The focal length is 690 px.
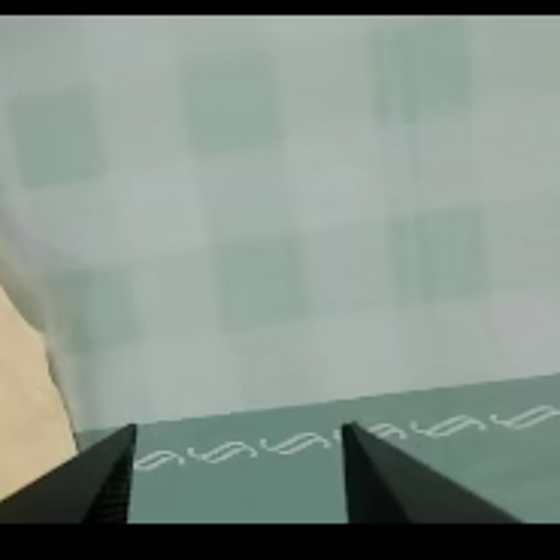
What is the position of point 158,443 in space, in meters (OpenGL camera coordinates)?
(-0.063, -0.086, -0.358)

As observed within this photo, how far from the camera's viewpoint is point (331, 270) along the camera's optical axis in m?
0.336

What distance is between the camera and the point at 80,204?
33.7 centimetres

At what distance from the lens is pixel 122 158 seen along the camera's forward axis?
33.2 cm

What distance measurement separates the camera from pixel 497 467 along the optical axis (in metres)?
0.352

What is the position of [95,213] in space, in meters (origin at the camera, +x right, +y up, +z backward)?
(-0.091, 0.033, -0.337)

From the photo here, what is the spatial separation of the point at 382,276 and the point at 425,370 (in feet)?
0.168

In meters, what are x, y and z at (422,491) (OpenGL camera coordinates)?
(0.030, -0.045, -0.147)

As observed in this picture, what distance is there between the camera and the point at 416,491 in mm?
148

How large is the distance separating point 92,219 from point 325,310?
0.403 ft

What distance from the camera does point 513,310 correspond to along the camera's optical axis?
0.336 m

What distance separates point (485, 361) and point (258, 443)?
0.392 feet

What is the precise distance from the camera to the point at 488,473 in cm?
35.3

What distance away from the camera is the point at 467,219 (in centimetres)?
32.9

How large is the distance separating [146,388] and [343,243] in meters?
0.124

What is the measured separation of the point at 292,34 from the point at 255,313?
0.130m

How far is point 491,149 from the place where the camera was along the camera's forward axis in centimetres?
32.3

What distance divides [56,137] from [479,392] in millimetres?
240
